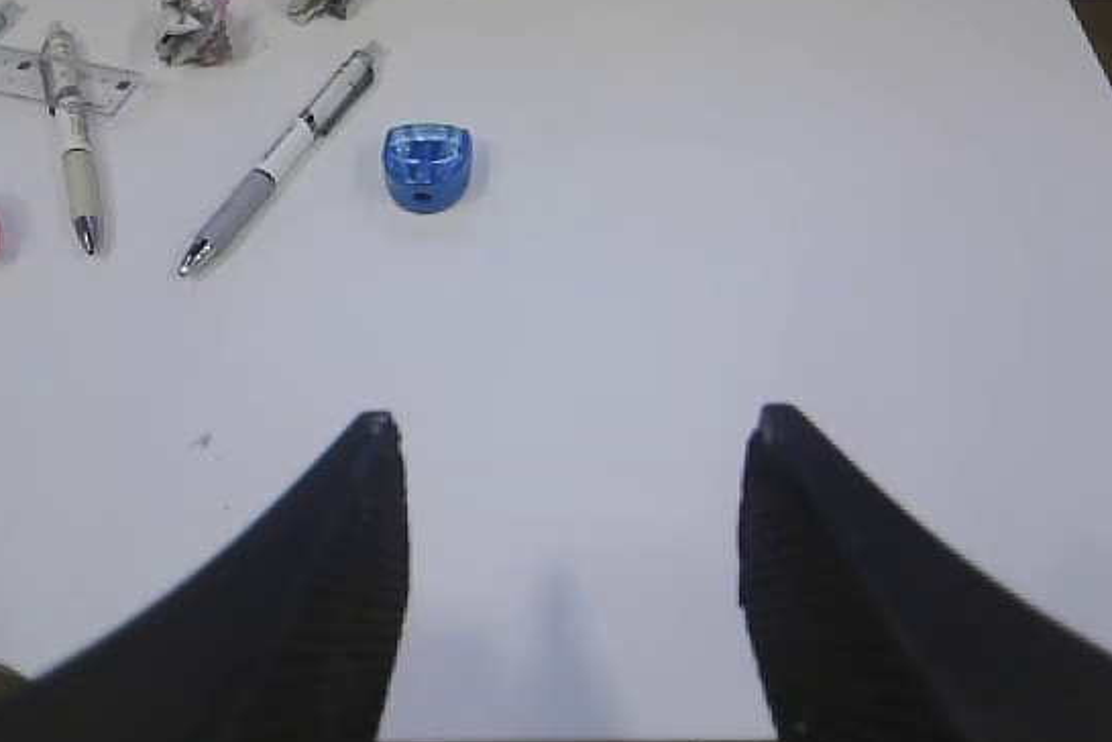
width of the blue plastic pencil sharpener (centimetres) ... 3.6
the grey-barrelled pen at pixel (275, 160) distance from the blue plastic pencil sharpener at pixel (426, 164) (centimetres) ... 6.8
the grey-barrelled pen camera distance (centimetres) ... 43.0
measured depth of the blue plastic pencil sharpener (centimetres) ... 41.7
